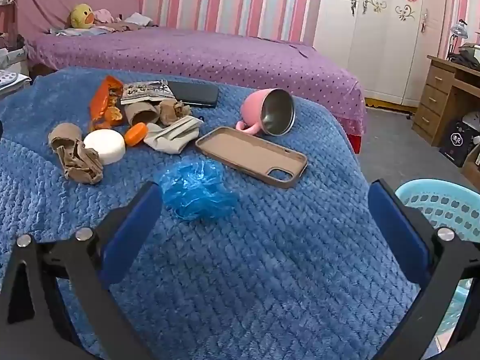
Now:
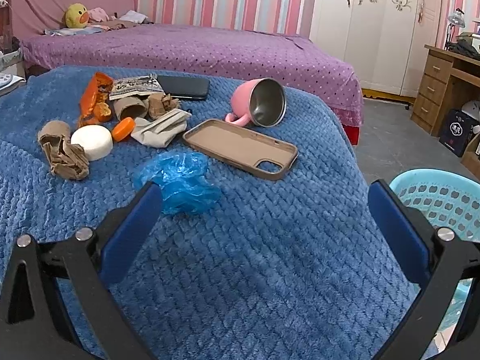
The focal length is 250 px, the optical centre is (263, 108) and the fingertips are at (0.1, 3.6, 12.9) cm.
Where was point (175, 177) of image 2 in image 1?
[195, 184]
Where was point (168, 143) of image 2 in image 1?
[181, 149]
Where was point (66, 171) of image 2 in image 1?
[80, 175]
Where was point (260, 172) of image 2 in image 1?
[272, 180]
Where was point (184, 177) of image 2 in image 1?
[204, 184]
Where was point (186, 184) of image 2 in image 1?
[206, 191]
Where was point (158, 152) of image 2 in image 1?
[172, 158]
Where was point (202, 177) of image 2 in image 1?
[221, 185]
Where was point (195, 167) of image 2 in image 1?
[214, 174]
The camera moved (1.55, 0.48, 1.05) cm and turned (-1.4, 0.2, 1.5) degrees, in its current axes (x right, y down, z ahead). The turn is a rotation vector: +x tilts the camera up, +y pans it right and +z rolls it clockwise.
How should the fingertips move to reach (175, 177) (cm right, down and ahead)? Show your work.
Same point in image 1: (195, 184)
Lens distortion: too large to triangulate
Estimated depth: about 19.5 cm
Right of the camera: about -7.4 cm
Down from the camera: about 5.8 cm
From the fingertips = (right, down, depth) - fingertips = (-7.4, 5.8, 19.5) - (0.1, 3.6, 12.9) = (-7.5, 2.2, 6.6) cm
Between the fingers? no
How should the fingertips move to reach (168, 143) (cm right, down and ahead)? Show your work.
Same point in image 1: (181, 149)
Lens distortion: too large to triangulate
Estimated depth: about 30.5 cm
Right of the camera: about -12.4 cm
Down from the camera: about 4.5 cm
From the fingertips = (right, down, depth) - fingertips = (-12.4, 4.5, 30.5) - (0.1, 3.6, 12.9) = (-12.5, 0.9, 17.6) cm
Between the fingers? no
